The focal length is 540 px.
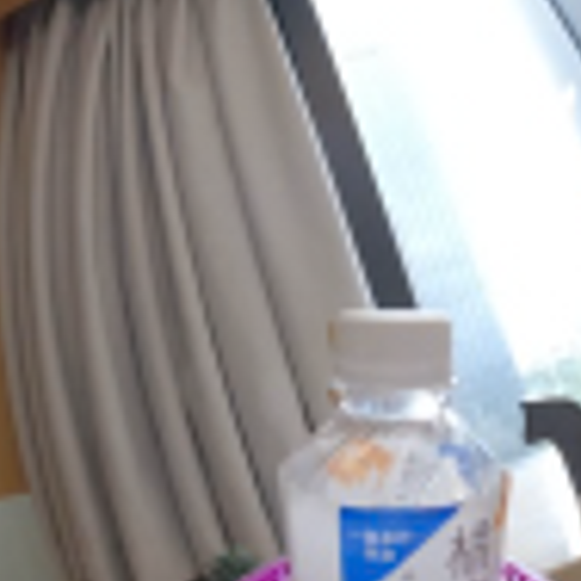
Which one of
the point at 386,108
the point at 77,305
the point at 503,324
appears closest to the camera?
the point at 77,305

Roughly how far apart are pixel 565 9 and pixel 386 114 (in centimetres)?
62.0

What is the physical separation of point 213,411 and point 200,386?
0.039 metres

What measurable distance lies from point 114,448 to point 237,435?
0.178 metres

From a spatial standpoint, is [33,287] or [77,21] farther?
[77,21]

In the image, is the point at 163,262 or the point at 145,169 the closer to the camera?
the point at 163,262

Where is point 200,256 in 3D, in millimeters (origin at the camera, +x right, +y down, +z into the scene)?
(-139, -53, 823)

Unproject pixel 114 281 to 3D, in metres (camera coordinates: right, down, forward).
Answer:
(-0.286, -0.019, 0.842)

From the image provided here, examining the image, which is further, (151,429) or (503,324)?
(503,324)

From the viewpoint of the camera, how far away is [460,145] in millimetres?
1142

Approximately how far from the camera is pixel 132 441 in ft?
2.403

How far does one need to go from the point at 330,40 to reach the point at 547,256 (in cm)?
73.0

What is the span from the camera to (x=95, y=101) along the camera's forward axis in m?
0.938

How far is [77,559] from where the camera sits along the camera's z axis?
74.1cm

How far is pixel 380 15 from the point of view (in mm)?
1243

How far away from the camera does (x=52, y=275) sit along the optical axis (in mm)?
837

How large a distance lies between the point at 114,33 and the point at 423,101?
0.710 m

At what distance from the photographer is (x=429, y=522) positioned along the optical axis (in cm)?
9.4

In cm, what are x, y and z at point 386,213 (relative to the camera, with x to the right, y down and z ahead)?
(17.9, -15.0, 101.6)

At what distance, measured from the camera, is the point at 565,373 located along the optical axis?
1.008 meters

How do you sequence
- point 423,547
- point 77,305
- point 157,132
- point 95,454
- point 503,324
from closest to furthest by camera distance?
point 423,547 < point 95,454 < point 77,305 < point 157,132 < point 503,324

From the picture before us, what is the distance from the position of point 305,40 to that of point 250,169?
450mm

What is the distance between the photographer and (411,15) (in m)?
1.238
